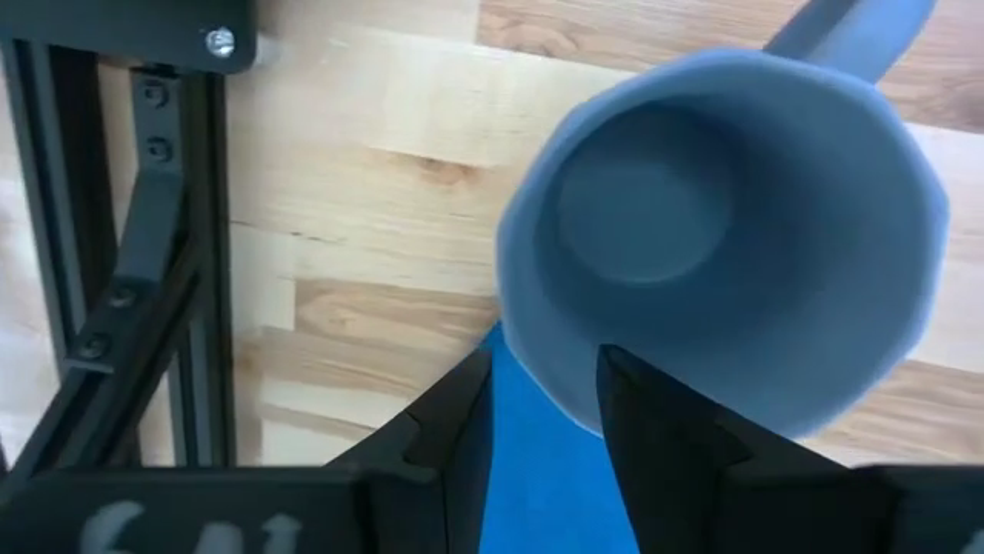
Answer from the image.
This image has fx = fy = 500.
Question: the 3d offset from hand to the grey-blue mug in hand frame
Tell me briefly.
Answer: 6.9 cm right, 1.3 cm up and 7.4 cm forward in the hand's frame.

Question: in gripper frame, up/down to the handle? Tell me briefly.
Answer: Shift 6.8 cm up to line up.

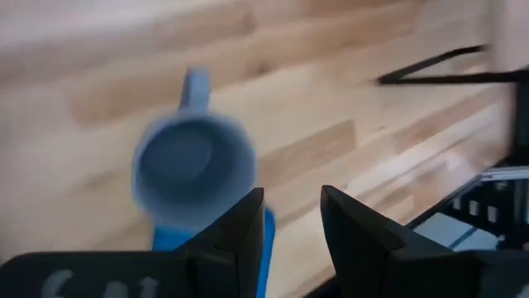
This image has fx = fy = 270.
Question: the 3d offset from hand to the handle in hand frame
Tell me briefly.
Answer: 6.0 cm left, 3.7 cm up and 9.6 cm forward in the hand's frame.

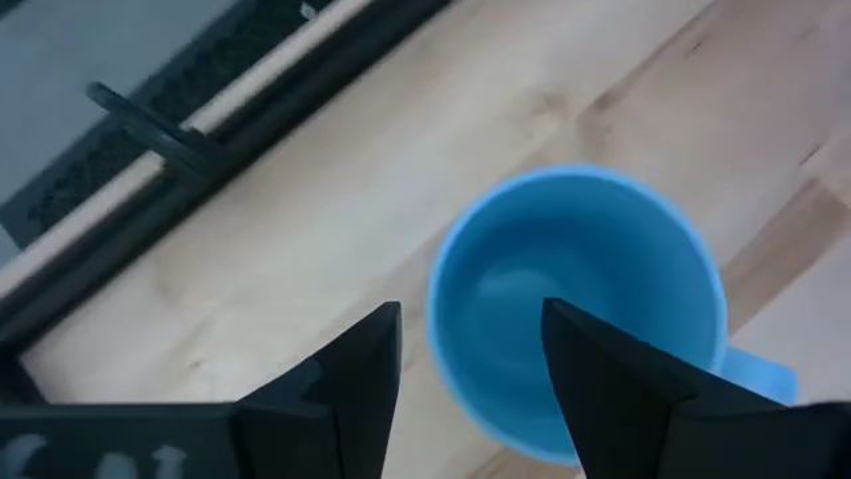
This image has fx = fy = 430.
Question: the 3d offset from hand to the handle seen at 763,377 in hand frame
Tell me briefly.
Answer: 9.2 cm right, 2.7 cm down and 1.2 cm forward in the hand's frame.

